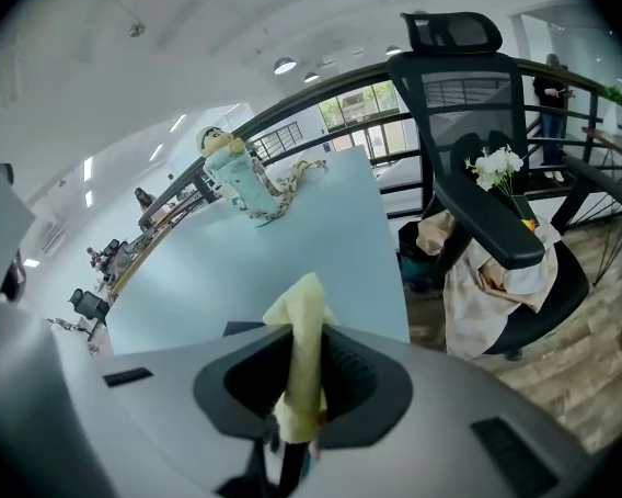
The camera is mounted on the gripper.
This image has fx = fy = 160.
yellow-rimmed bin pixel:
yellow-rimmed bin not visible
cloth pixel:
[303, 346]
